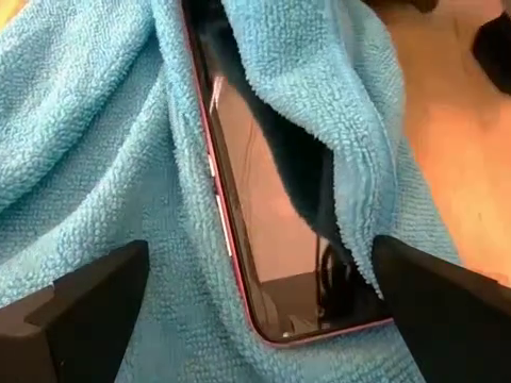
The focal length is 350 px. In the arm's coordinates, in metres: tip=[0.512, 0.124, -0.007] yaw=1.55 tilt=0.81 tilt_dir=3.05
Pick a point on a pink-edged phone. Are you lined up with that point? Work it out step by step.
Pink-edged phone: at (276, 230)
Spot straight below the gripper: (262, 254)
Offset right in the image ≈ 0.005 m
Offset up in the image ≈ 0.007 m
Image right, in the arm's axes = (cos(yaw), sin(yaw)) = (cos(1.55), sin(1.55)) = (0.021, 1.000)
Image up, in the arm's axes = (-sin(yaw), cos(yaw)) = (-1.000, 0.021)
Move = offset right * image right + offset up * image up = 0.005 * (0.021, 1.000) + 0.007 * (-1.000, 0.021) = (-0.007, 0.005) m
Target = tip + move = (0.512, 0.124) + (-0.007, 0.005) = (0.505, 0.129) m
Length of the move = sqrt((-0.007)^2 + 0.005^2) = 0.009 m
Lined up (within 0.02 m)? 0.009 < 0.02, so yes
